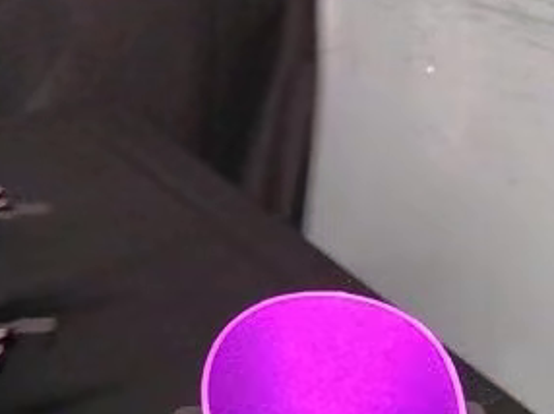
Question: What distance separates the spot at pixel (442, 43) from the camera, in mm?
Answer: 837 mm

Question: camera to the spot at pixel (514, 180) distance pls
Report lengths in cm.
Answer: 79.5 cm

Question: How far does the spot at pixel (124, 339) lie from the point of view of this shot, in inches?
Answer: 20.6 in

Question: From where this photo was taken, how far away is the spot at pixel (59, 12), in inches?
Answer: 32.4 in

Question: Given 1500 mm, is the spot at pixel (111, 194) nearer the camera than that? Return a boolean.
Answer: true

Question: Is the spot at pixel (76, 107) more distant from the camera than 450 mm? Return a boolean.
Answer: true

